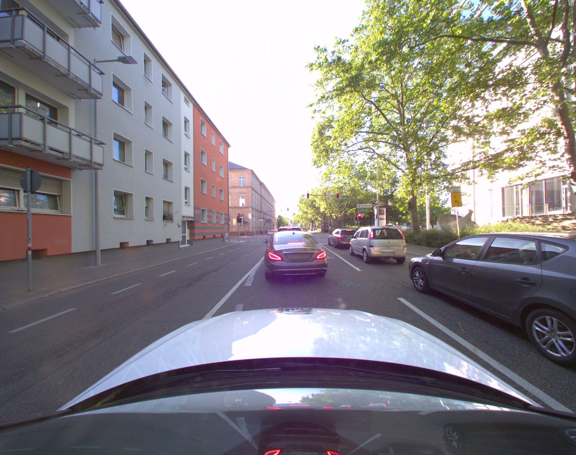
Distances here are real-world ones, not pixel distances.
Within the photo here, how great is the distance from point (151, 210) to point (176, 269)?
6.45m

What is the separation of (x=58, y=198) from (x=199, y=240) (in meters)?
11.5

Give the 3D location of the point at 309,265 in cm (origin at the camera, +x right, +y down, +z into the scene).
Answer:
(45, 103, 570)

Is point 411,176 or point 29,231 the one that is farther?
point 411,176

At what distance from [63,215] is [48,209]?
51 cm

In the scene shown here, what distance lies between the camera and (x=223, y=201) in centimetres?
2590

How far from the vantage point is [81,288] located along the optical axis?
243 inches

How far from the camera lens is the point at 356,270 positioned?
24.8 feet

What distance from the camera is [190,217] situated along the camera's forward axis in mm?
16917

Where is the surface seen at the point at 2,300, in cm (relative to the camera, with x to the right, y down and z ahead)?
(-670, 170, 499)

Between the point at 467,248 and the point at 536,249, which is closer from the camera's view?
the point at 536,249

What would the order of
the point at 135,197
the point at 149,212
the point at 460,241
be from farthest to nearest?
the point at 149,212 → the point at 135,197 → the point at 460,241

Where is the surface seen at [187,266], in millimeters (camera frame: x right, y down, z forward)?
(-4487, 1726, 9280)

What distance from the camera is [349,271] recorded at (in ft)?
24.2

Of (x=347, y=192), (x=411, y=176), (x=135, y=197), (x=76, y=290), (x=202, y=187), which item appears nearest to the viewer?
(x=76, y=290)

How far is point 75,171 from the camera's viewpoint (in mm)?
8421

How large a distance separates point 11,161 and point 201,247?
11688 millimetres

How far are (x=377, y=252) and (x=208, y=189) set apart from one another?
58.2 ft

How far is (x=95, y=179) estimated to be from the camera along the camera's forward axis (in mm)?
9231

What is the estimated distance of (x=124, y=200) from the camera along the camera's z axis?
1139 centimetres

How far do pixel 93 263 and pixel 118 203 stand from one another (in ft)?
11.6

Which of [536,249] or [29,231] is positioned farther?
[29,231]

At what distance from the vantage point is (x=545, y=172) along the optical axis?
25.4 ft
